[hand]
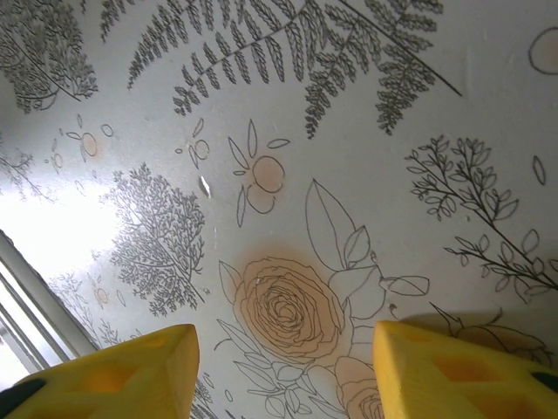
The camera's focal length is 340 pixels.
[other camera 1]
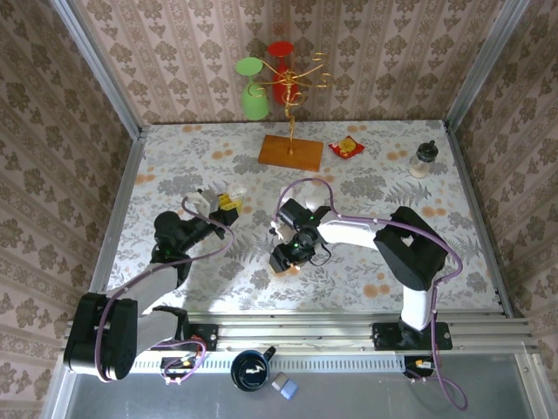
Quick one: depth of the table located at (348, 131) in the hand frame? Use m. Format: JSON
{"estimate_m": 0.082}
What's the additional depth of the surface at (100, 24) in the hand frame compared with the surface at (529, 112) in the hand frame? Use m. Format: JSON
{"estimate_m": 0.047}
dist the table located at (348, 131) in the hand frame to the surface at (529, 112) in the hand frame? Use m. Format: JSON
{"estimate_m": 0.036}
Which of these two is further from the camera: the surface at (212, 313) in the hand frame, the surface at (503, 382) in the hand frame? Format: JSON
{"estimate": "surface at (212, 313) in the hand frame"}
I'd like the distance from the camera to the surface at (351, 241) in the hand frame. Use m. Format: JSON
{"estimate_m": 0.090}
